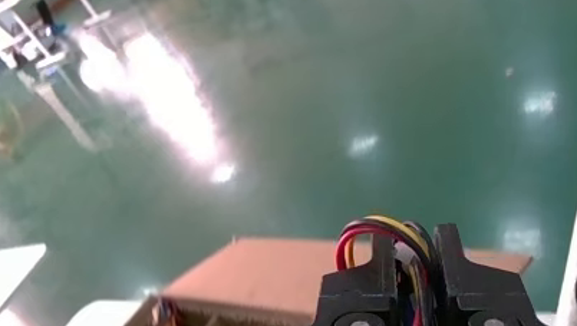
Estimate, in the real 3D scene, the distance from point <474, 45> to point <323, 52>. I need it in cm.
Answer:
About 101.4 cm
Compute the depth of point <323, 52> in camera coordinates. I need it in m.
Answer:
About 3.653 m
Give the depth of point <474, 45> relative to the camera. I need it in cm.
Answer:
About 287.5 cm
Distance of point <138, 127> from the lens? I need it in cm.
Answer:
About 413.4 cm
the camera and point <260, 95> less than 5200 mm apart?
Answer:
Yes
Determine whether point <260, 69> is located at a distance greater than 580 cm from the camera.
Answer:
No
